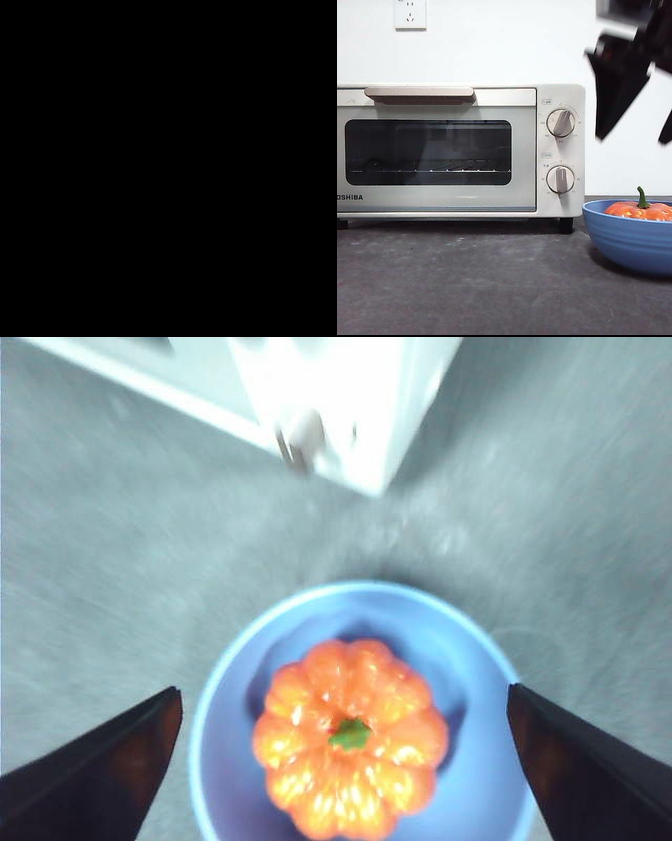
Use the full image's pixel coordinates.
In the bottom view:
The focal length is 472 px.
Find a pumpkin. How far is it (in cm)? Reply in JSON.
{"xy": [352, 740], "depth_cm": 18.3}
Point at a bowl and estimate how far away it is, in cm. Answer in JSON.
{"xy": [237, 673], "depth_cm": 20.4}
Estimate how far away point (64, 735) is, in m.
0.244
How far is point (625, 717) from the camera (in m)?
0.239
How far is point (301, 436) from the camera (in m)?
0.167
